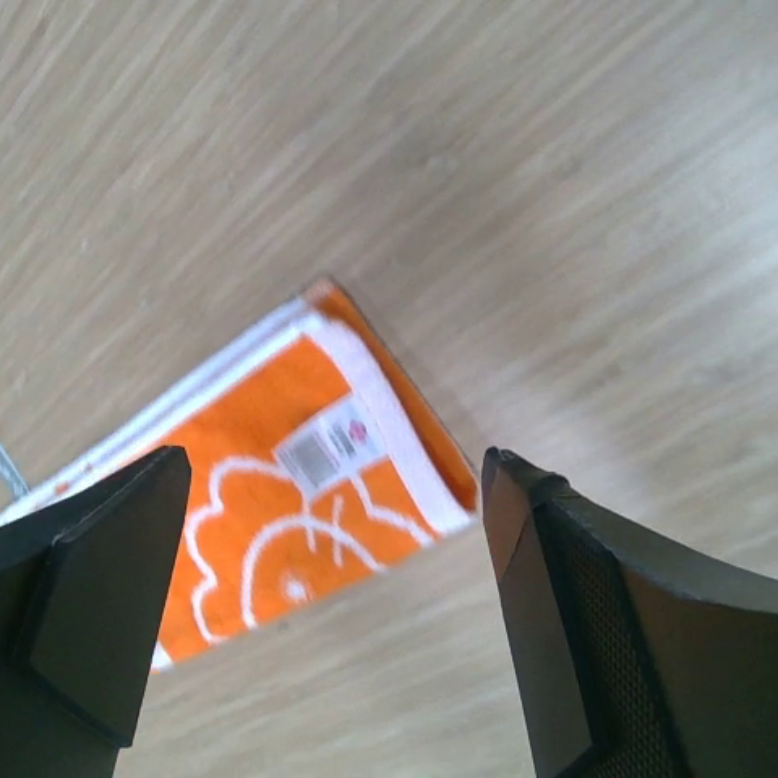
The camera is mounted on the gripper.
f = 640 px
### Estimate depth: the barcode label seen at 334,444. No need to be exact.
29 centimeters.

